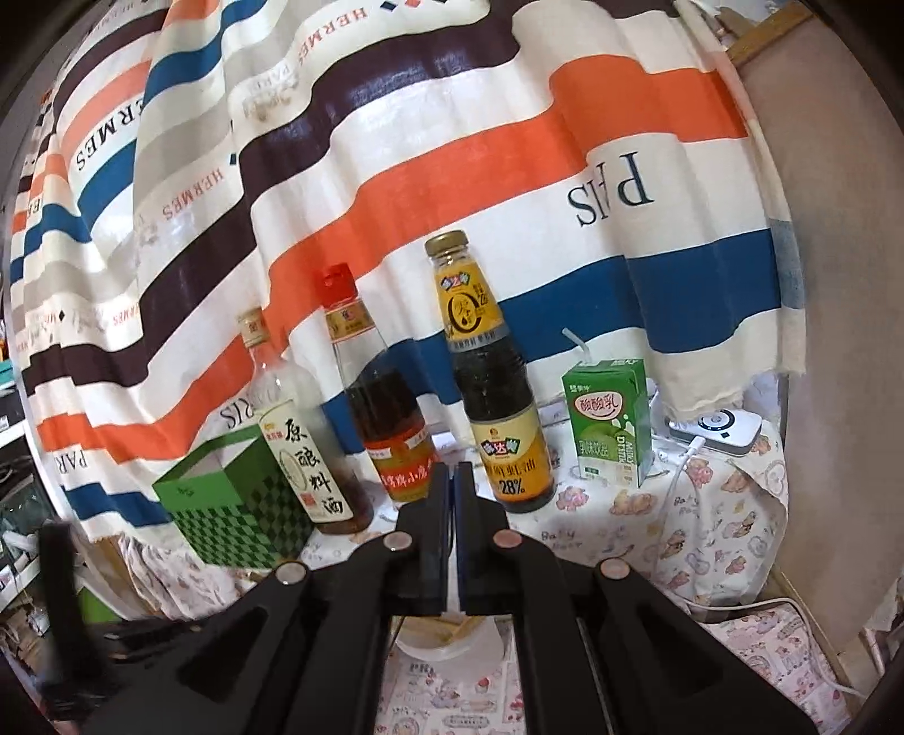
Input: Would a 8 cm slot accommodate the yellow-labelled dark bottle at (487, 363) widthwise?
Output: yep
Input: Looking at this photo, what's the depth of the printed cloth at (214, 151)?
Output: 27.4 cm
